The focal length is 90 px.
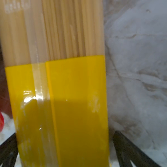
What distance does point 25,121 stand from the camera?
0.216ft

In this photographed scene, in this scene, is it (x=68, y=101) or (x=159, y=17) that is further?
(x=159, y=17)

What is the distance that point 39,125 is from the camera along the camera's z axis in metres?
0.067

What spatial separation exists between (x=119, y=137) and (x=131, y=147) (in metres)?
0.014

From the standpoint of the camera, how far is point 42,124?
67mm

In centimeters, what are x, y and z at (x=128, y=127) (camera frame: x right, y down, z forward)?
(4.5, 4.2, 10.5)

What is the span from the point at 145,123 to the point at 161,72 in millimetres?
48

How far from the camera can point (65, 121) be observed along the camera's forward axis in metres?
0.069

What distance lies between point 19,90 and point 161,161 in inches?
6.16

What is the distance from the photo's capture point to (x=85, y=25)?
0.063 meters

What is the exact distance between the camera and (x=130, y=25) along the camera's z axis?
3.49 inches

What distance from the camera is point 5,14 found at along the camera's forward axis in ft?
0.182

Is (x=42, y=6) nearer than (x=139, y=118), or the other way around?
(x=42, y=6)

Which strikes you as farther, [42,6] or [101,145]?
[101,145]

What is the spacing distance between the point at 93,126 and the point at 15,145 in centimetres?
7.2

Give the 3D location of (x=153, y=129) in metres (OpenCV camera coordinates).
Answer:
(0.069, 0.044, 0.108)

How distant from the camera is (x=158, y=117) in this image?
106 mm
